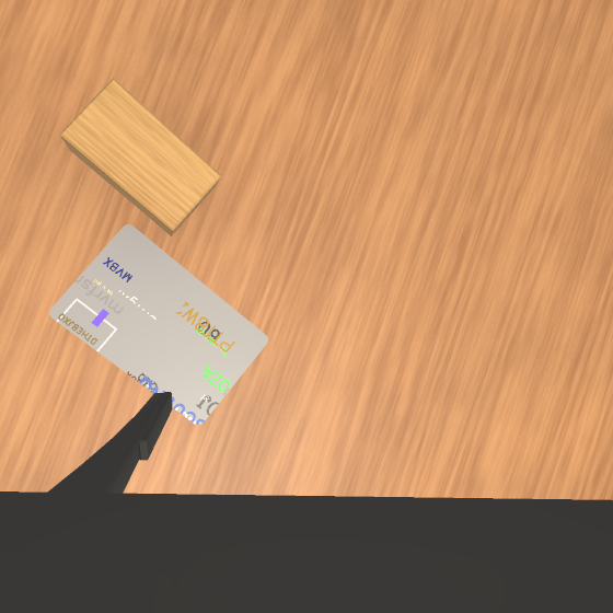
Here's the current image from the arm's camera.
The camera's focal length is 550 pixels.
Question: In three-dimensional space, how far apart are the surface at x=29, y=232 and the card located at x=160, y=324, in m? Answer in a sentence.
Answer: Measured point to point, the surface at x=29, y=232 and the card located at x=160, y=324 are 0.069 m apart.

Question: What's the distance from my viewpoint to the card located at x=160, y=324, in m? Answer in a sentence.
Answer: Measured from the camera, the card located at x=160, y=324 is 0.257 m away.

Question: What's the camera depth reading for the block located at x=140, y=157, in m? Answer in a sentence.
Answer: From where the picture was taken, the block located at x=140, y=157 is about 0.225 m away.

